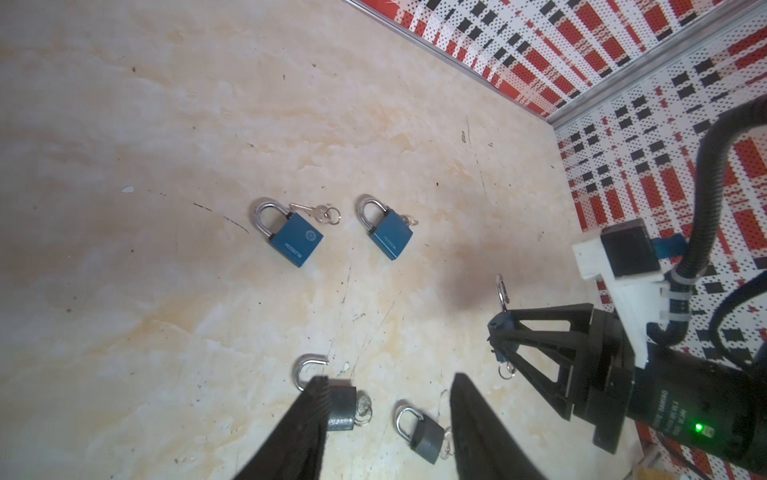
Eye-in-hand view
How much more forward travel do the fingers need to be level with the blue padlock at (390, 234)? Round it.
Roughly 22 centimetres.
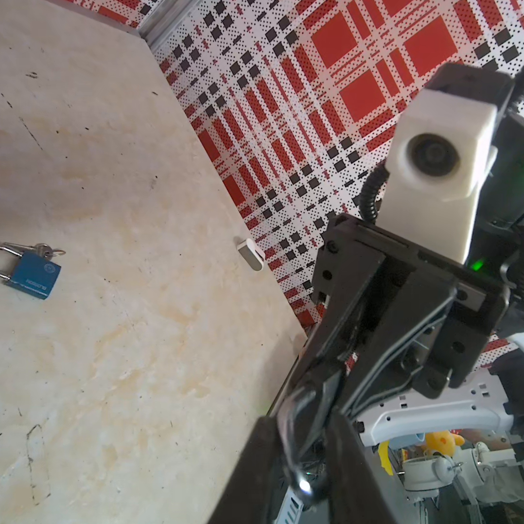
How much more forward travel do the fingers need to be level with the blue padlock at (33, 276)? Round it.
Roughly 22 centimetres.
